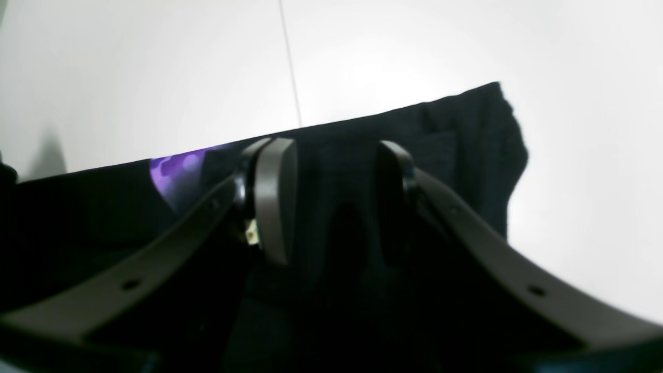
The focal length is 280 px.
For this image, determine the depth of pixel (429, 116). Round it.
As far as I can tell, pixel (429, 116) is 17 cm from the camera.

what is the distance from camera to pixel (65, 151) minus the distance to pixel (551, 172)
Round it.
Taking pixel (551, 172) as the reference, pixel (65, 151) is farther away by 11 cm.

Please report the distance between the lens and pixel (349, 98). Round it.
Pixel (349, 98) is at a depth of 19 cm.

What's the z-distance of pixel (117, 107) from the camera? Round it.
Relative to the camera, pixel (117, 107) sits at a depth of 25 cm.

